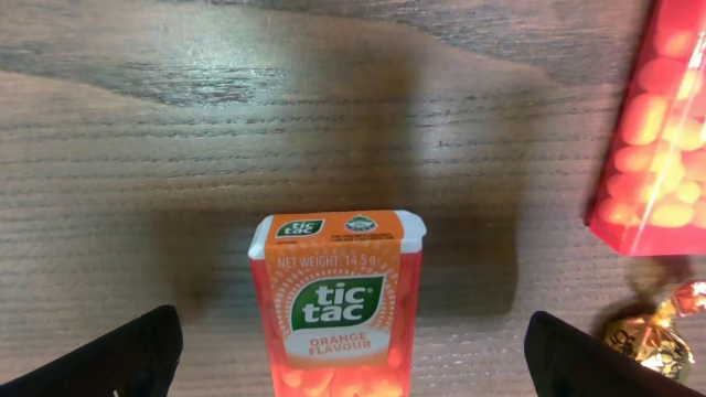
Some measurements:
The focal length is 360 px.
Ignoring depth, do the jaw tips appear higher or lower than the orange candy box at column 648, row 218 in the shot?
Lower
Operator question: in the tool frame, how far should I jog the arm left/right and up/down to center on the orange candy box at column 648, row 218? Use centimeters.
7.1 centimeters to the right and 3.4 centimeters up
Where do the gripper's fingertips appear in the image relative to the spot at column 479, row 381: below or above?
Above
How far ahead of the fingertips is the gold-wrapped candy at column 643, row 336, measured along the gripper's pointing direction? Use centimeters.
1.1 centimeters
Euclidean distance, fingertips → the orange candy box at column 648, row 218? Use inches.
3.1 inches
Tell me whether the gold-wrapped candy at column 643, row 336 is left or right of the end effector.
Right
